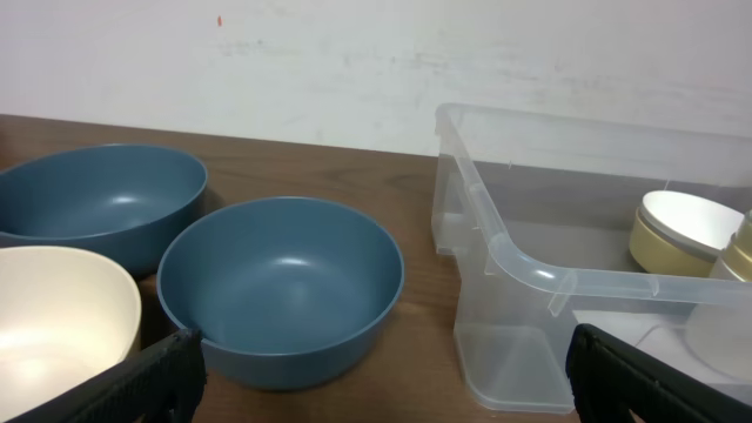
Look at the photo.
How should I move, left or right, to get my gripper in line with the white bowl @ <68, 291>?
Left for the white bowl @ <68, 291>.
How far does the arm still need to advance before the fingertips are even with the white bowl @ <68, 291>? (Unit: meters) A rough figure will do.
Approx. 0.13 m.
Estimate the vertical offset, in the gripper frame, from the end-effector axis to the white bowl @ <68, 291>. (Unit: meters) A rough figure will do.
It's 0.09 m down in the gripper's frame.
